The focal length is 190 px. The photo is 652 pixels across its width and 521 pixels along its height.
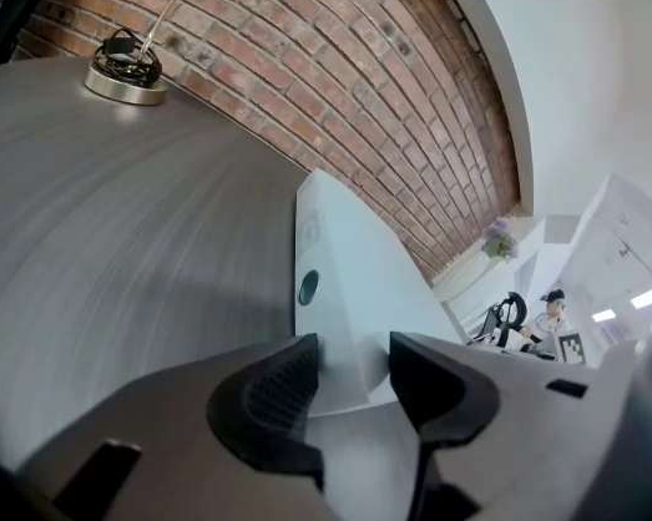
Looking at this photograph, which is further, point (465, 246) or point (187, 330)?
point (465, 246)

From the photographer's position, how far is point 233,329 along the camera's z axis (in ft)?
0.416

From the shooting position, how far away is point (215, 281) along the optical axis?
140 mm

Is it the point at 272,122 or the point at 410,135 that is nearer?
the point at 272,122

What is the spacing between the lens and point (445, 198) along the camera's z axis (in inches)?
26.89

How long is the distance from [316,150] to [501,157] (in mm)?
835

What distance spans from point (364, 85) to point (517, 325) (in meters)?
1.078

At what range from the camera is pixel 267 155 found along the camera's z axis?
1.322 ft

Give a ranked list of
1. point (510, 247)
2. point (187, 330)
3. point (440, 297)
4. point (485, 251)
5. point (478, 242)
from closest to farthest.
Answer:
point (187, 330) < point (510, 247) < point (485, 251) < point (440, 297) < point (478, 242)

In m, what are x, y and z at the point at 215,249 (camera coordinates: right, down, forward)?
(-0.098, -0.008, 0.158)

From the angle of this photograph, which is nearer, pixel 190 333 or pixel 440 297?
pixel 190 333

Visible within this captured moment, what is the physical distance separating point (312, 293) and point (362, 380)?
0.070m

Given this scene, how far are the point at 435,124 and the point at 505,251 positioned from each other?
0.462 meters

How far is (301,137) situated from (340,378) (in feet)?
1.778

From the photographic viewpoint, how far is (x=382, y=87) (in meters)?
0.378

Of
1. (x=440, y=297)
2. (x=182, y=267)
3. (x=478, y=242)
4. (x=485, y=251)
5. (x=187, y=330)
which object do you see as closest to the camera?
(x=187, y=330)

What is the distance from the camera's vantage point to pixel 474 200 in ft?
2.334

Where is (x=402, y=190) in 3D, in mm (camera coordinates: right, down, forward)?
(277, -259, 625)

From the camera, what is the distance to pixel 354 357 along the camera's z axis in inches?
3.87

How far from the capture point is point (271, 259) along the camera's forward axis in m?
0.200

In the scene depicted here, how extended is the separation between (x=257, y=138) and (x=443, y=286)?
698 millimetres

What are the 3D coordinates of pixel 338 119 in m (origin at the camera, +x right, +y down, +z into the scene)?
(0.024, -0.384, 0.431)

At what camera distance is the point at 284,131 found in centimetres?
43.8
